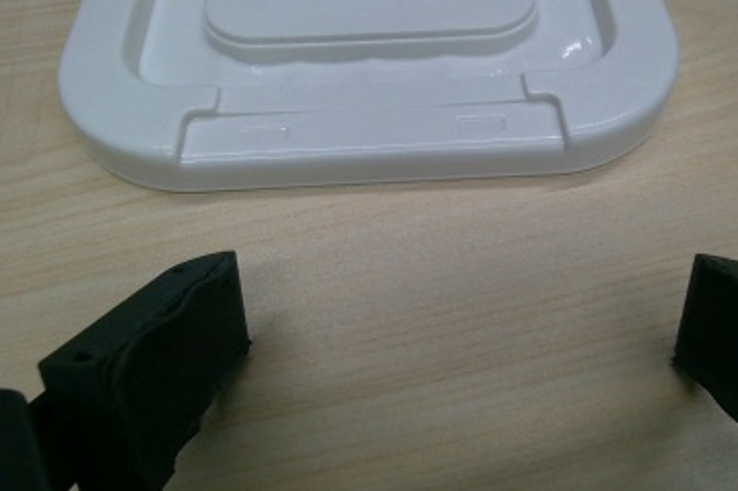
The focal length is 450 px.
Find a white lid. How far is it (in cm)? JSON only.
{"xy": [363, 87], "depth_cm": 12.1}
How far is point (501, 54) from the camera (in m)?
0.130
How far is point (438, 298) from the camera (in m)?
0.104
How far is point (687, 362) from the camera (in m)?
0.092
